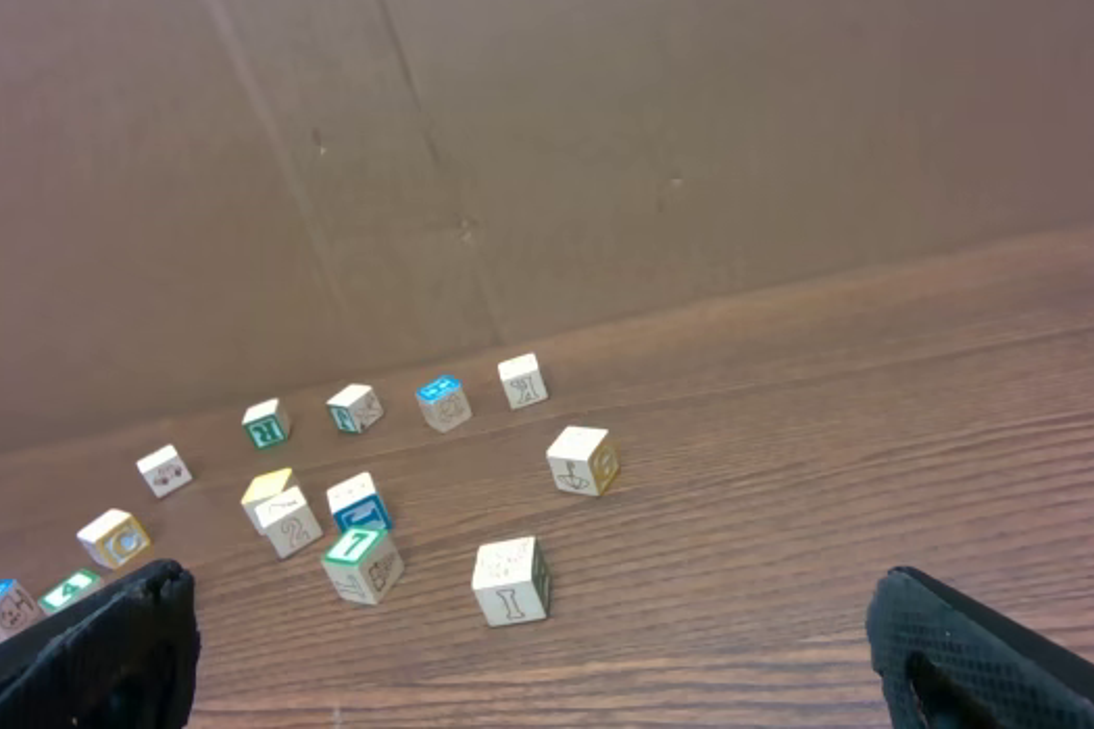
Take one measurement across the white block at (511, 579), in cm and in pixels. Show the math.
True span ~ 3.8 cm
Edges: (505, 543), (518, 621)
Span in pixels = sqrt((518 - 505)**2 + (621 - 543)**2) = 79 px
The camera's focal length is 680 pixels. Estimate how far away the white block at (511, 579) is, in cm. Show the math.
Distance from the camera = focal length * true span / span in pixels = 680 * 3.8 / 79 = 32.7 cm
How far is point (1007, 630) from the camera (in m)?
0.073
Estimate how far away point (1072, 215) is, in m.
0.556
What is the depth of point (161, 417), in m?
0.765
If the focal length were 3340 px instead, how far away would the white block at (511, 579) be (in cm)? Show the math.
Distance from the camera = focal length * true span / span in pixels = 3340 * 3.8 / 79 = 160.7 cm
